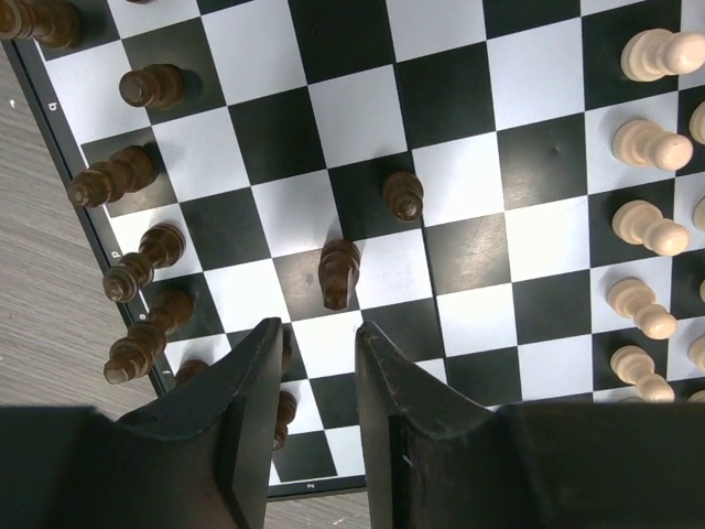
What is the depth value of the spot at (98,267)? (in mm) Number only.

223

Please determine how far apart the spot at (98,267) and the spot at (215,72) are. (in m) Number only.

0.114

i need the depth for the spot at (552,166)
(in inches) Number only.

7.3

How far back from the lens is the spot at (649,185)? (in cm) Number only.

18.7

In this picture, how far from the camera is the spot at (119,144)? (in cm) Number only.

18.4

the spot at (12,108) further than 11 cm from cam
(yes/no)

Yes

